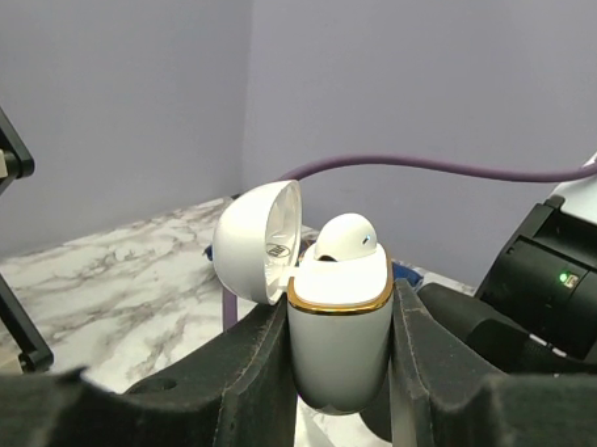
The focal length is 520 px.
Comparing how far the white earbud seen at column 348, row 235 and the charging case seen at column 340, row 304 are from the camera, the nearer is the charging case.
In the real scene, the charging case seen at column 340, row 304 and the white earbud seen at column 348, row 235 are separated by 3 centimeters, point to point.
